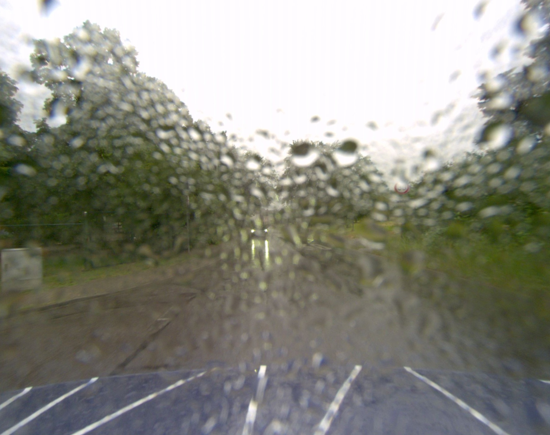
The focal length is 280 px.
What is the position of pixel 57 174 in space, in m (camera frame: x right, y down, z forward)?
(-11.16, -2.18, 14.02)

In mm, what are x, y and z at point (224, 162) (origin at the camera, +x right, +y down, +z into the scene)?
(-4016, -4259, 22063)

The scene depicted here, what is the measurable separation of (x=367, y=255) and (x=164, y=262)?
340 inches

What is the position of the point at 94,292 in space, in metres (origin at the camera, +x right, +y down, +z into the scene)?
(-4.81, 2.00, 7.22)

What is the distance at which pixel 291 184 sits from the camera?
134 ft

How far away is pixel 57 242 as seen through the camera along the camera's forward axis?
81.0 feet

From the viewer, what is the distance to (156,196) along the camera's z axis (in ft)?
37.5

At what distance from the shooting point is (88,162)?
15.5m

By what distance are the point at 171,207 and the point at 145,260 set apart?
287cm

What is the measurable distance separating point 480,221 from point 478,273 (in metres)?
3.15

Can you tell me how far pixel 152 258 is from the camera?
12.8m

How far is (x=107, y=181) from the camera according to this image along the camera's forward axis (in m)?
15.3

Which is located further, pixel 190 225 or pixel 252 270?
pixel 190 225

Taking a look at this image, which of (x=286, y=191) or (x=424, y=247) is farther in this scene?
(x=286, y=191)

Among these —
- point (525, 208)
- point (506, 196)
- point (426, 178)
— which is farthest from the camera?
point (426, 178)

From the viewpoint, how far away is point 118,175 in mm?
12991

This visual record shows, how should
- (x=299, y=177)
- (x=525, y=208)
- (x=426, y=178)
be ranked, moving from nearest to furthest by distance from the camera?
(x=525, y=208) → (x=426, y=178) → (x=299, y=177)

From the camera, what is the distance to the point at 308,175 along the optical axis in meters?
40.4

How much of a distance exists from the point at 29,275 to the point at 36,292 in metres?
0.51

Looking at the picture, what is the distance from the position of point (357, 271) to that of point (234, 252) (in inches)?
312

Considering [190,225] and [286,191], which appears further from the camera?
[286,191]

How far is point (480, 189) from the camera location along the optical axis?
29.6 feet

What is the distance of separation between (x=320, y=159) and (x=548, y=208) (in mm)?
33068
